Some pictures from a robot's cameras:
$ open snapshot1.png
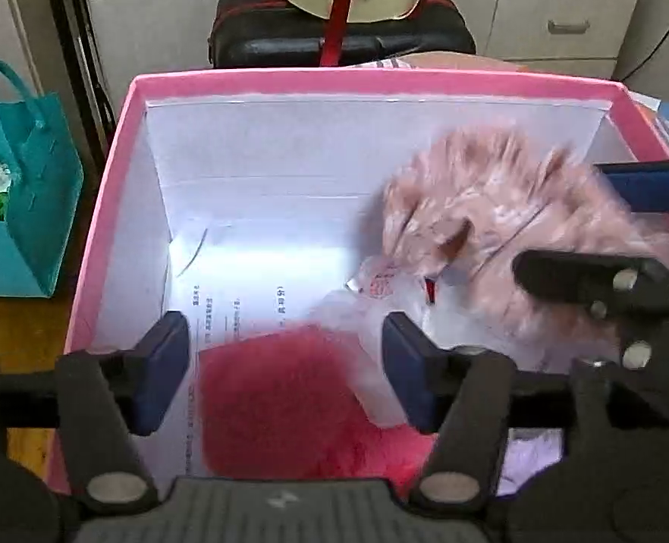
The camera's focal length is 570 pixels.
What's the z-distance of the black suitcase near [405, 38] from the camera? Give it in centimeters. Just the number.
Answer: 68.0
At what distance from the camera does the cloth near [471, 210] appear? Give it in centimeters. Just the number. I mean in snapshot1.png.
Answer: 19.5
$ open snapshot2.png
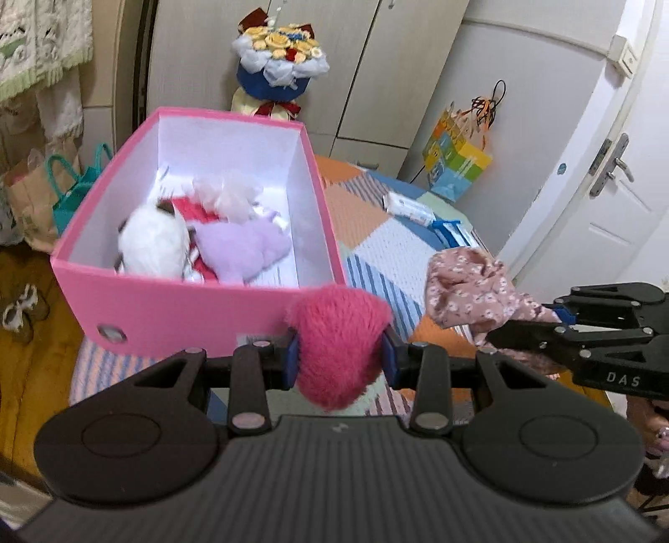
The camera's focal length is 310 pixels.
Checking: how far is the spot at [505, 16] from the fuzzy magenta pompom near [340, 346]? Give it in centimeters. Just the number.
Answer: 119.9
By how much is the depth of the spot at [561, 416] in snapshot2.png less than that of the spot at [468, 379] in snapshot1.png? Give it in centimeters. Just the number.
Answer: 4.5
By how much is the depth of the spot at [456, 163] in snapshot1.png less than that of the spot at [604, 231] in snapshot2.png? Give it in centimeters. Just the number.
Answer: 59.3
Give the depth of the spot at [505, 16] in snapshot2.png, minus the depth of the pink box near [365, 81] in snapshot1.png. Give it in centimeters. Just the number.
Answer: 50.8
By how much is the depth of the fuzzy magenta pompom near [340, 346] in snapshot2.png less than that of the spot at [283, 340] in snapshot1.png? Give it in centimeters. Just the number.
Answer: 12.8
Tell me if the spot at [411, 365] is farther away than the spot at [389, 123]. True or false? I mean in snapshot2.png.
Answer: False.
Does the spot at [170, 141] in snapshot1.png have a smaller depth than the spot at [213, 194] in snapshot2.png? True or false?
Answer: True.
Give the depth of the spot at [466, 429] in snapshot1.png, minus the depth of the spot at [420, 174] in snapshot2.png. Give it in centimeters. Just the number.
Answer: -118.5
